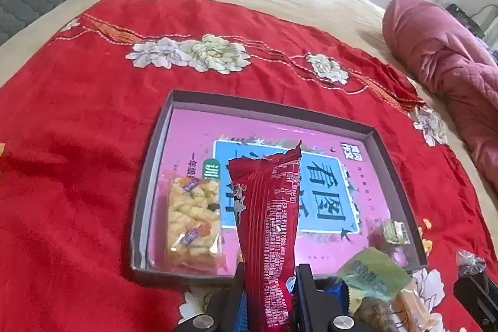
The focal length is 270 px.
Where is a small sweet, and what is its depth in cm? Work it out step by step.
Location: (194, 199)
Edge pixels: (167, 222), (220, 225)
Size in pixels = sqrt((220 - 167)**2 + (225 - 222)**2) = 53 px
True size ~ 4.4 cm
Distance from the camera = focal length * true size / size in pixels = 270 * 4.4 / 53 = 22.4 cm
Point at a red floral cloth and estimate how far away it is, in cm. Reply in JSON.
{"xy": [81, 127], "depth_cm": 23.5}
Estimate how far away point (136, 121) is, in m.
0.275
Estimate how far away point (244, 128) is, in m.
0.333
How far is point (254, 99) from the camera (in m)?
0.327
